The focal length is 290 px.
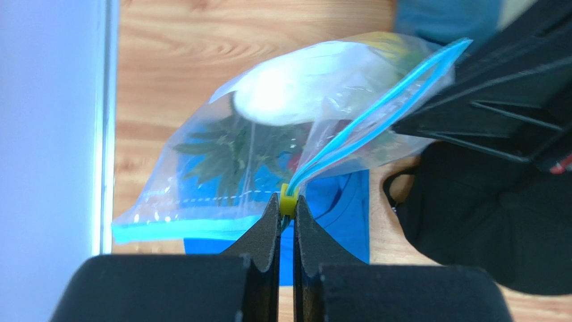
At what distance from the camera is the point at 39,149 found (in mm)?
345

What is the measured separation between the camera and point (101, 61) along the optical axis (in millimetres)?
401

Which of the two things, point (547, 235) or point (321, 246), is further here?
point (547, 235)

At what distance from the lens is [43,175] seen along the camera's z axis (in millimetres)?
353

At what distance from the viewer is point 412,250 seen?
1.242ft

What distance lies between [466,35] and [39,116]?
0.469 metres

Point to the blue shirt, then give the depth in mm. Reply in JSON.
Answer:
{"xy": [335, 201], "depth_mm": 362}

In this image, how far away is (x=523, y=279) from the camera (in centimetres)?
27.9

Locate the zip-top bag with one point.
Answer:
(201, 181)

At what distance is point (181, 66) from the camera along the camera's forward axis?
38.0 cm

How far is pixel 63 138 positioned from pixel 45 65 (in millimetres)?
90

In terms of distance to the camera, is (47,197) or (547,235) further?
(47,197)

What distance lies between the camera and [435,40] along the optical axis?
275mm

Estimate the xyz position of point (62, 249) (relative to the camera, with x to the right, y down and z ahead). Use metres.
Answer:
(-0.309, 0.116, 0.389)

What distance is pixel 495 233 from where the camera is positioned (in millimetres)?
265

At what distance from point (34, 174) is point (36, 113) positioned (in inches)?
2.84

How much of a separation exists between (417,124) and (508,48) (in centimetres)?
5.2

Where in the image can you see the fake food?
[295, 91]

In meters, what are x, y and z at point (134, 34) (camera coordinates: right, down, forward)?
(-0.205, -0.171, 0.380)

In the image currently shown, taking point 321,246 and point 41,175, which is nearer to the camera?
point 321,246
